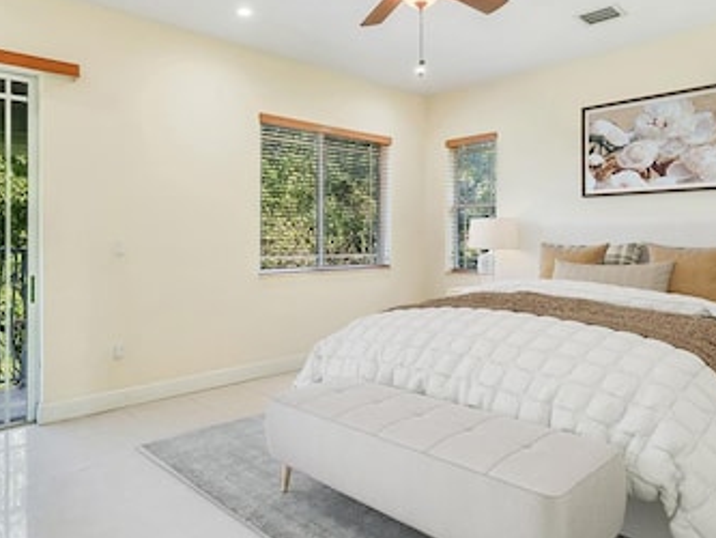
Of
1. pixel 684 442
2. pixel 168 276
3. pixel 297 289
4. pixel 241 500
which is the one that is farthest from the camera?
pixel 297 289

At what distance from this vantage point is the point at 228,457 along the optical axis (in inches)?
115

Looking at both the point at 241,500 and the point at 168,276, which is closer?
the point at 241,500

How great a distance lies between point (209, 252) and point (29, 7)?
1.99m

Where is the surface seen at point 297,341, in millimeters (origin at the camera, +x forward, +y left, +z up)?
(4885, 548, -626)

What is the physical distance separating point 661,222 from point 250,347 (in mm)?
3371

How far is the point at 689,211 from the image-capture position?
4221 millimetres

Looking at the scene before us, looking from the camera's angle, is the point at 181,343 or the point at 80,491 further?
the point at 181,343

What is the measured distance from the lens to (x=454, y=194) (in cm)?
581

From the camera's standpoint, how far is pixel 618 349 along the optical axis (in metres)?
2.29

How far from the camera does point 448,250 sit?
5.83 meters

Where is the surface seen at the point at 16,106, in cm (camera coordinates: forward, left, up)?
(331, 216, 103)

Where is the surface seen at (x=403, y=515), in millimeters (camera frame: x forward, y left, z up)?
(1935, -147, -835)

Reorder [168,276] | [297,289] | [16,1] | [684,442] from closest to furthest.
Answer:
[684,442], [16,1], [168,276], [297,289]

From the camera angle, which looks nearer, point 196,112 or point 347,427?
point 347,427

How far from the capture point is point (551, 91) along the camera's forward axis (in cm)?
487

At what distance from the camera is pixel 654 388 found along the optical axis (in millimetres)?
2035

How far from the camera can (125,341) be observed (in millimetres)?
3763

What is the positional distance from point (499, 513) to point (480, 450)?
21 cm

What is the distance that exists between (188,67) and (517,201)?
310cm

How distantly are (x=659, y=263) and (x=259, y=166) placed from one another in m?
3.04

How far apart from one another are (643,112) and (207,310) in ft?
12.3

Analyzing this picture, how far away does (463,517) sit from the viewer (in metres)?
1.77
